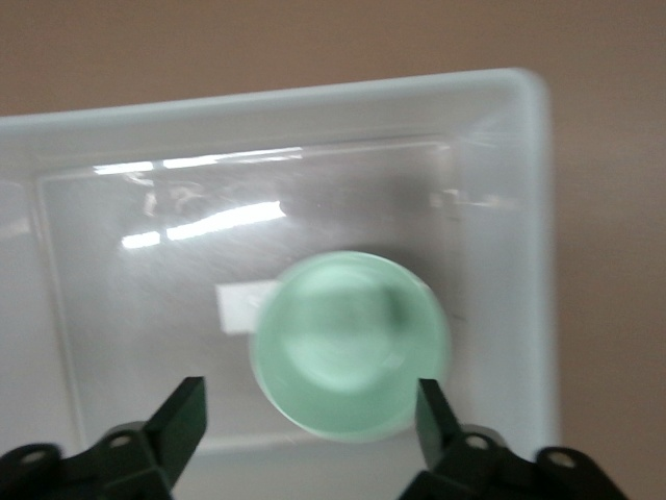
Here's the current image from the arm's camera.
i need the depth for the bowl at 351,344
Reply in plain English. 299 mm or so.
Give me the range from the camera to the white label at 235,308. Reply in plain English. Approximately 294 mm.
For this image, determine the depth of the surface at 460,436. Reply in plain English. Estimated at 112 mm.
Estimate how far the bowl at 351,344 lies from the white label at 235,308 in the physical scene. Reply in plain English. Approximately 89 mm.
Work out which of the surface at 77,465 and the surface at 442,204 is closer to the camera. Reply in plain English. The closer one is the surface at 77,465.
